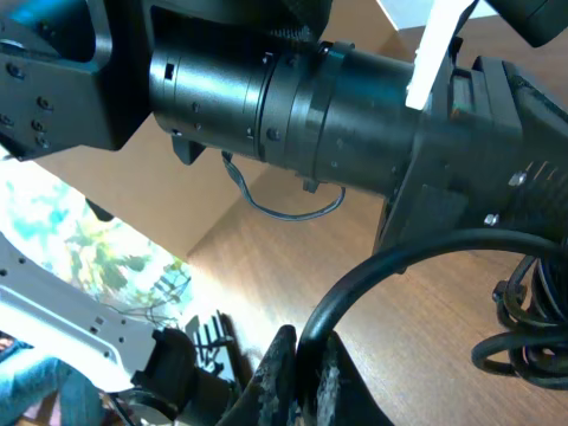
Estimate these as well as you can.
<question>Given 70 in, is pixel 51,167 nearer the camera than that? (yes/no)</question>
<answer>Yes.</answer>
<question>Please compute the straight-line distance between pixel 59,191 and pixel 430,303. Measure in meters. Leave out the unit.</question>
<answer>2.45</answer>
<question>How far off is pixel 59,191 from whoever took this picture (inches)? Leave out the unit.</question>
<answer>92</answer>
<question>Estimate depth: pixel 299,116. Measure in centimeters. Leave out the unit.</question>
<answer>14</answer>
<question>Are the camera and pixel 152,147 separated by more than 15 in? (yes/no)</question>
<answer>Yes.</answer>
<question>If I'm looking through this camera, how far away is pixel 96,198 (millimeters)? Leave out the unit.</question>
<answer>899</answer>
